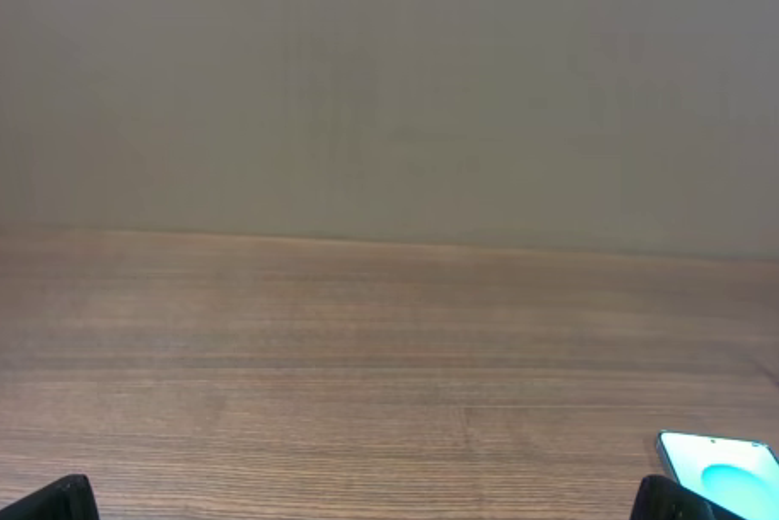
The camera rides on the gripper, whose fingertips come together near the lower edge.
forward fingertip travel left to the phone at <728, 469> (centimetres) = 18.8
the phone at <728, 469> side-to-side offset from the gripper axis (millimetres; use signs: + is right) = 219
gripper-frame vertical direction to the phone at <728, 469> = down
